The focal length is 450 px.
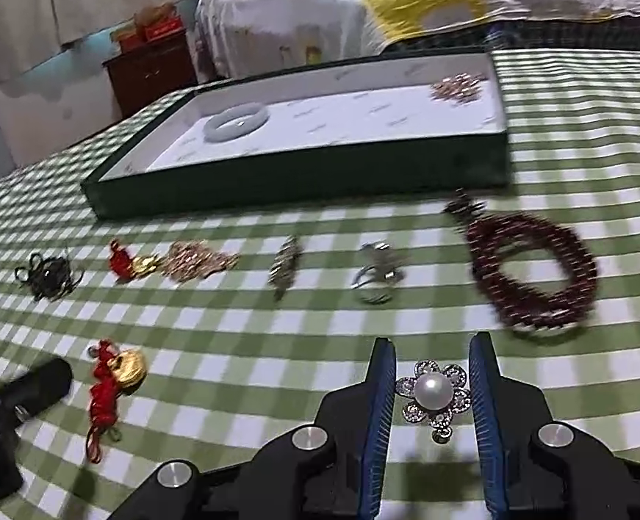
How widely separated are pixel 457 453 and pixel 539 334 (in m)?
0.06

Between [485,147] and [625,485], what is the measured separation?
20.4 cm

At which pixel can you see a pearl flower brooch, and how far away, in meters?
(435, 398), 0.118 meters

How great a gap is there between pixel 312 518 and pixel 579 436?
0.05 m

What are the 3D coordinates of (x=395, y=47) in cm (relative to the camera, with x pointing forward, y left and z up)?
(60.2, -9.9, 31.0)

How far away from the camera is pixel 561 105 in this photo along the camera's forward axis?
31.7 centimetres

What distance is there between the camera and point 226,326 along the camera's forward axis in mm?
214

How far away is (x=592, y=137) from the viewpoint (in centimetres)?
26.5

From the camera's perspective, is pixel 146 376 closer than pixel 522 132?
Yes

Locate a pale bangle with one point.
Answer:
(236, 124)

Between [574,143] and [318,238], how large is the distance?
0.606 feet

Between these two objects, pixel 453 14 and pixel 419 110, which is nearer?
pixel 419 110

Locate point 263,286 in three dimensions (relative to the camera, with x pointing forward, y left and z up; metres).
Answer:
(0.230, 0.029, -0.014)

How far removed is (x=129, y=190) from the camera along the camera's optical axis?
318 millimetres

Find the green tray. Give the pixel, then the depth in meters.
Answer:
[310,185], 0.276 meters

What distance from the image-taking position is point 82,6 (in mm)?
1898

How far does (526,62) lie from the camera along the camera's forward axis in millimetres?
469

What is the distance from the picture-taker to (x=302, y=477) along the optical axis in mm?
74

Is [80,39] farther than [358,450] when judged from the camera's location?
Yes

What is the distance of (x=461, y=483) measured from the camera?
0.410ft
